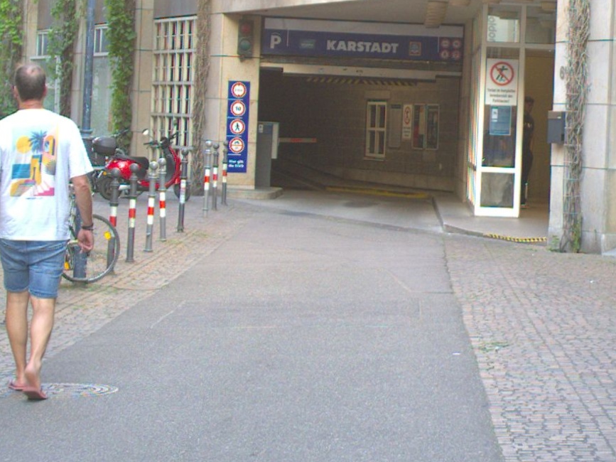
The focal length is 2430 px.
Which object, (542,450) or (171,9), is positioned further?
(171,9)

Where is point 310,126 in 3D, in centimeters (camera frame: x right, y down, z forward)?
(5, -233, 5470)

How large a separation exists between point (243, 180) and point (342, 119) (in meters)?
14.9

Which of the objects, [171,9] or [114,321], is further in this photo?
[171,9]

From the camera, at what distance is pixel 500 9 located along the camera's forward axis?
37.1 meters

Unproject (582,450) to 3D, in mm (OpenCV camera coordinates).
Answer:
(1268, 1003, 11231)

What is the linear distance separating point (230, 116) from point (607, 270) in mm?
19147

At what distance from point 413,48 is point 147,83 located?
7320 mm

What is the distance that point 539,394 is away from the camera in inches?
536

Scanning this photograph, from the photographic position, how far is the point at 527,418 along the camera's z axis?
12.5 metres

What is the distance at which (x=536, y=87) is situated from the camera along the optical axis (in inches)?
1384

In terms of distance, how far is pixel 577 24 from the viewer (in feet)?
115

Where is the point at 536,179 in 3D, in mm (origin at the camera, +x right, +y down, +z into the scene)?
(3293, -735, 35089)

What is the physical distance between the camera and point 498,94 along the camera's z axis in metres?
37.0

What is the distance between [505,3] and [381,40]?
26.6 feet

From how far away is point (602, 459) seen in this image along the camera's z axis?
11.0 metres

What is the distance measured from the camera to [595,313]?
19.4 metres

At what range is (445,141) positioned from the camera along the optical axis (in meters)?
47.0

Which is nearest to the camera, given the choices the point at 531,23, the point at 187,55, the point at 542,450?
the point at 542,450

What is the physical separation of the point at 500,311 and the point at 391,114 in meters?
30.7

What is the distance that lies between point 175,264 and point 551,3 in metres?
10.8

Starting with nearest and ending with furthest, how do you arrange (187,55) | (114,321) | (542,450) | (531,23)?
(542,450) < (114,321) < (531,23) < (187,55)

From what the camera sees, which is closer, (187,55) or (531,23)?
(531,23)
